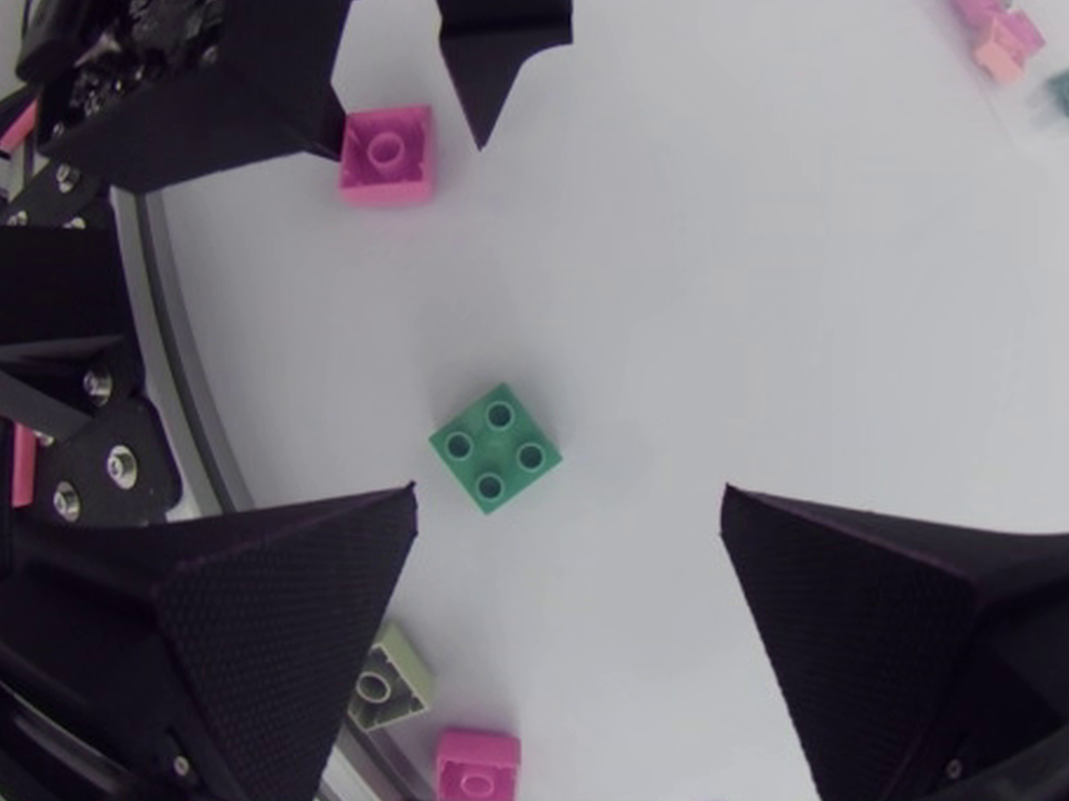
**Question:** Teleop here, how wide is the green brick at pixel 489,445 so I can set the jaws? Round it.
**Answer:** roughly 3 cm

**Question:** Measure how far the green brick at pixel 489,445 and the pink brick at pixel 391,135 are from each other. Round it.
**Answer:** They're about 11 cm apart.

